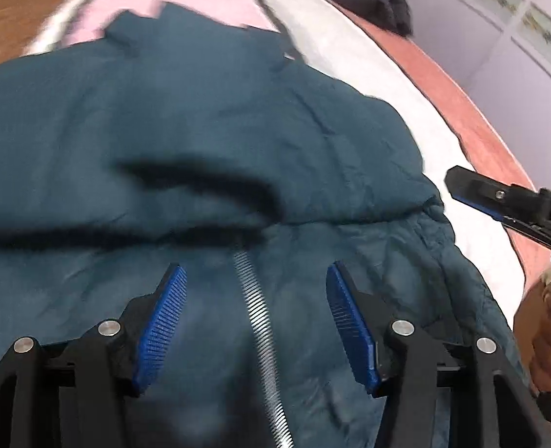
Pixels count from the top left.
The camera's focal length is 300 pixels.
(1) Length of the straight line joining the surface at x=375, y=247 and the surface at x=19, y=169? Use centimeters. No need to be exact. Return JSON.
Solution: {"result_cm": 29}
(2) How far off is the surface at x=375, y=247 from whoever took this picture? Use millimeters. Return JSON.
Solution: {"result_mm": 269}
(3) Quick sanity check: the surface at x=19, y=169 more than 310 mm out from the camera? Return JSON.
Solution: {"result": false}
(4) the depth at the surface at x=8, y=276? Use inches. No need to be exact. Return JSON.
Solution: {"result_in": 5}
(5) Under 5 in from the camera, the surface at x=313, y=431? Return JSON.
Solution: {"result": false}
